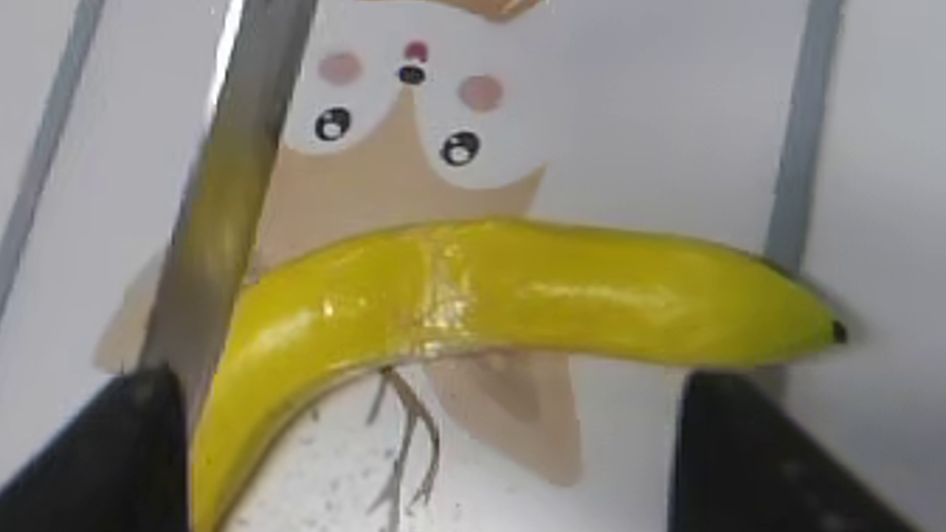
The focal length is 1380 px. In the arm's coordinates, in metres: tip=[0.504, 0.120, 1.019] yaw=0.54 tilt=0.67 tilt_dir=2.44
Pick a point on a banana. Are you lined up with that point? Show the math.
Banana: pixel (423, 291)
Where the gripper would land if it went straight down: (657, 488)
Gap right in the image ≈ -0.053 m
Gap up in the image ≈ 0.047 m
Image right, in the arm's axes = (cos(yaw), sin(yaw)) = (cos(0.54), sin(0.54)) = (0.858, 0.514)
Image up, in the arm's axes = (-sin(yaw), cos(yaw)) = (-0.514, 0.858)
Move = gap right × image right + gap up × image up = -0.053 × (0.858, 0.514) + 0.047 × (-0.514, 0.858) = (-0.070, 0.013) m
New position = tip + move = (0.504, 0.120) + (-0.070, 0.013) = (0.434, 0.133) m
Distance to move = √((-0.070)² + 0.013²) = 0.071 m
Lined up (within 0.02 m)? 0.071 ≥ 0.02, so no
